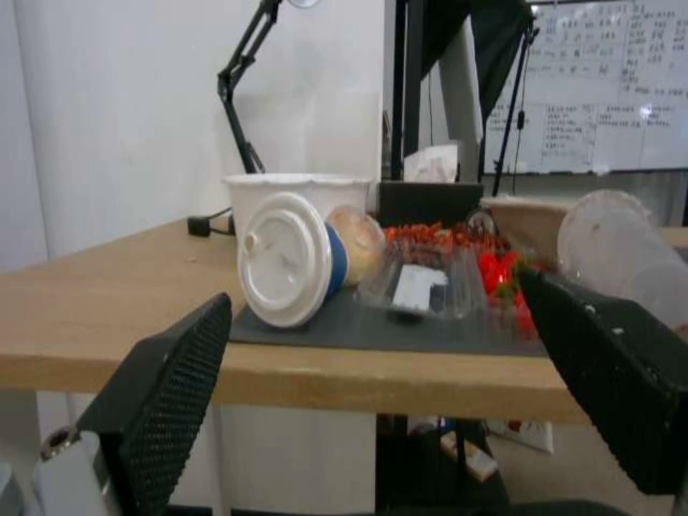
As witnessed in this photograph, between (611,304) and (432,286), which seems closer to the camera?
(611,304)

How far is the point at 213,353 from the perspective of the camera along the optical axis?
3.94 inches

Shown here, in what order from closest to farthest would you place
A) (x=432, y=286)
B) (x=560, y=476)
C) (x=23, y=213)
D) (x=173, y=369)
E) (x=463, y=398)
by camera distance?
(x=173, y=369)
(x=463, y=398)
(x=432, y=286)
(x=23, y=213)
(x=560, y=476)

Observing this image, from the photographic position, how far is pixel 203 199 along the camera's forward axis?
87.8 cm

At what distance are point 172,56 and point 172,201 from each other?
26.1cm

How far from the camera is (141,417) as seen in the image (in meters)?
0.069

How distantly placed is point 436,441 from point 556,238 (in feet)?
3.111

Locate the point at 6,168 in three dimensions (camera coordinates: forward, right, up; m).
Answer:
(0.796, -0.780, 0.168)

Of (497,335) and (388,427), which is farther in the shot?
(388,427)

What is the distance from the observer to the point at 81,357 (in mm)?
249

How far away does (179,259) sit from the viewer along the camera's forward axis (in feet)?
1.670

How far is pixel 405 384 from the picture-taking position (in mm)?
232

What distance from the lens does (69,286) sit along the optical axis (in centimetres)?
39.3

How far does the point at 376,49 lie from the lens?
79.3 cm

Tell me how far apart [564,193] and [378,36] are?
259.1 cm

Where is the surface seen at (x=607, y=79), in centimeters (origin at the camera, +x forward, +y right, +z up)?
(238.5, 181.9, 96.6)

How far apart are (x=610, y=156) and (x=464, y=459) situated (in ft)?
7.588

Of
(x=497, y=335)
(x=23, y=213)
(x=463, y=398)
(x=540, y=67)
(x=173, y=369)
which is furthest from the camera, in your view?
(x=540, y=67)

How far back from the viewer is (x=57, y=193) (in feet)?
2.941

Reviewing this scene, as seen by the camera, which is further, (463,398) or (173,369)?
(463,398)

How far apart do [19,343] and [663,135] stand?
3419 millimetres

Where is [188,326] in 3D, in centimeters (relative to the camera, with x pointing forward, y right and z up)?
(9.0, -4.0, -1.2)

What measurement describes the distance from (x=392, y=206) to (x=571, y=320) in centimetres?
65.9
